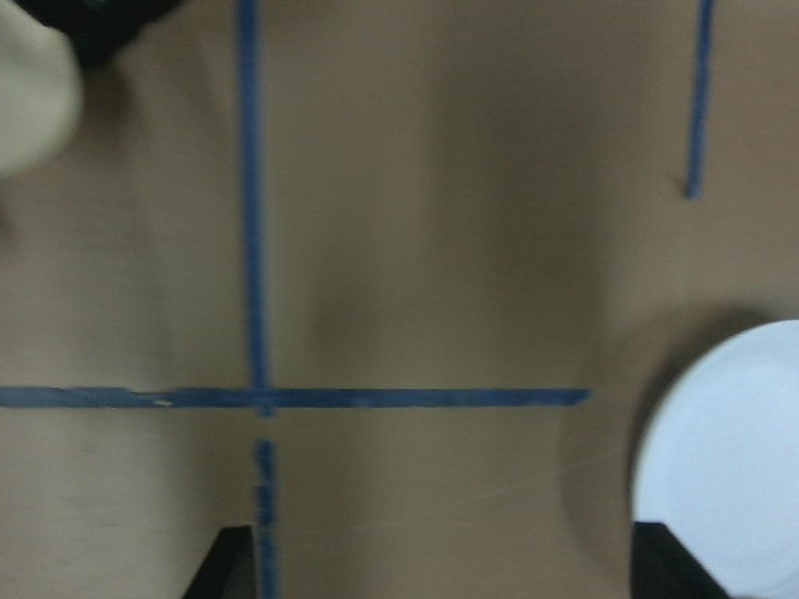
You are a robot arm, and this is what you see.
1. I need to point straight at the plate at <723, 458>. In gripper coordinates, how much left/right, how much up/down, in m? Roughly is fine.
0.19 to the right, 0.06 down
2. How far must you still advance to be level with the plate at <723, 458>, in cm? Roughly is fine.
22
